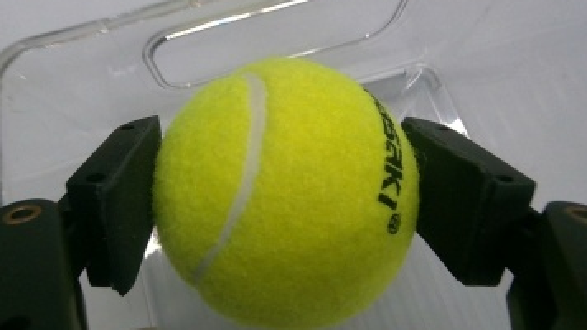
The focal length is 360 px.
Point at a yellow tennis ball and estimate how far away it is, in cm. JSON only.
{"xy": [284, 192], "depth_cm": 5.9}
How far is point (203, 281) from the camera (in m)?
0.069
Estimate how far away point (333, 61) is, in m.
0.166
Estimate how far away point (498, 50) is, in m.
0.165
